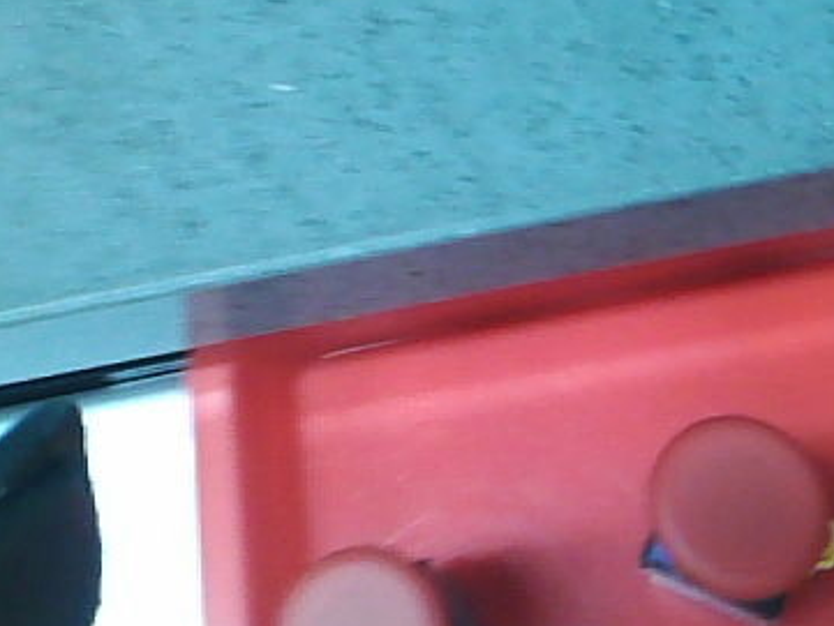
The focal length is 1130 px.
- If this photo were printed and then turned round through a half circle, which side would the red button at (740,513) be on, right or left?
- left
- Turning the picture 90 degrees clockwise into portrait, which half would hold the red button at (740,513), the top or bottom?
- bottom
